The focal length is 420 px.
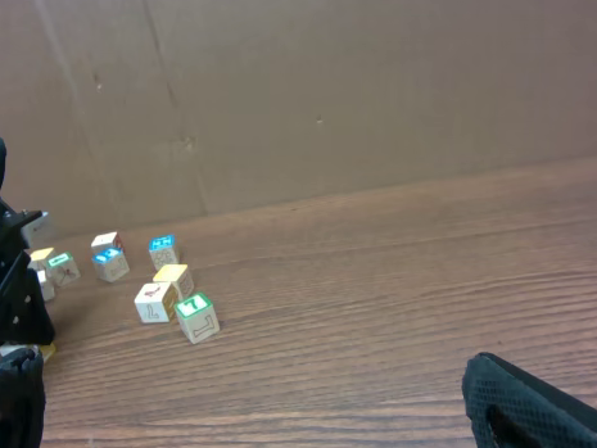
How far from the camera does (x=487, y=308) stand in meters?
0.37

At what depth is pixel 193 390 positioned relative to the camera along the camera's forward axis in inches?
13.11

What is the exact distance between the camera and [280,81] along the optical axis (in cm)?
55.9

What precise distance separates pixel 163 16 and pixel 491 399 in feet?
1.87

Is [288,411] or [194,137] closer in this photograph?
[288,411]

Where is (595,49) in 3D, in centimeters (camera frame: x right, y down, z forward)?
(37.1, -22.0, 54.8)

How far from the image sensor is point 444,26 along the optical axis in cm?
53.2

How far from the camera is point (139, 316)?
0.43 metres

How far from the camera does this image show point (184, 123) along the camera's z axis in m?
0.58

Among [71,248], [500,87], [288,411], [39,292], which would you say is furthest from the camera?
[71,248]

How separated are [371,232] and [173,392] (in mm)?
290

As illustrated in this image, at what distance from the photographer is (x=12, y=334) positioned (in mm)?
341

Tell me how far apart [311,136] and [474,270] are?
286 millimetres

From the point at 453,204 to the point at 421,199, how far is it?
4.2 cm

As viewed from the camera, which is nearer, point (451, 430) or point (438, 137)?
point (451, 430)

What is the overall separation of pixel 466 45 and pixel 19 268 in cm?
56.5

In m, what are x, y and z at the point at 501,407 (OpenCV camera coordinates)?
(0.041, 0.038, 0.088)

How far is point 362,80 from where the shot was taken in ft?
1.83

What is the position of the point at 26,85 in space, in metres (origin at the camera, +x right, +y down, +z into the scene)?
(-0.387, -0.197, 0.557)

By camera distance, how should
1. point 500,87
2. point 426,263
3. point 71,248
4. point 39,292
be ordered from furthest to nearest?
point 71,248 → point 500,87 → point 426,263 → point 39,292

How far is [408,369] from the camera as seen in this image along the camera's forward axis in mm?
322

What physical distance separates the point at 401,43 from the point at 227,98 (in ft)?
0.78
